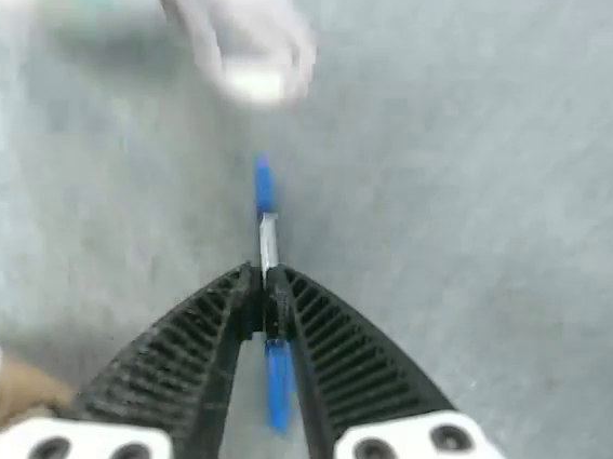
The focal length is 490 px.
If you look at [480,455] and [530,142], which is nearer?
[480,455]

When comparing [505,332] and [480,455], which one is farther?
[505,332]

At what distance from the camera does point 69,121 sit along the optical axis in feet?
0.95

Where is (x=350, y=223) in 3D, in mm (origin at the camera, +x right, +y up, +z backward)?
(25, 4, -278)

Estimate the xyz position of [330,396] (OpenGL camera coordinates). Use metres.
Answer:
(0.004, -0.030, -0.091)

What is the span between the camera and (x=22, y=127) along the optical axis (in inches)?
11.41

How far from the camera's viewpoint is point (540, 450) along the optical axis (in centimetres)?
26.2

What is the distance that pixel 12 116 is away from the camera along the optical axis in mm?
291

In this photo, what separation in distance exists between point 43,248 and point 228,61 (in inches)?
6.04

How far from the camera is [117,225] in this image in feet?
0.93

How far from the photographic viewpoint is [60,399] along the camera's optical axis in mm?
273

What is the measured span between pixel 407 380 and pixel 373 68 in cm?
22.9

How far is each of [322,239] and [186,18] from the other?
0.514 ft

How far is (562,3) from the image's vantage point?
28.5cm

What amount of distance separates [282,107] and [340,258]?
0.310ft

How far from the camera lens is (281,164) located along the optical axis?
28.2 cm

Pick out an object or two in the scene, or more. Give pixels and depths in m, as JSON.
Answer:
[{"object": "pen", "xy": [264, 192], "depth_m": 0.279}]
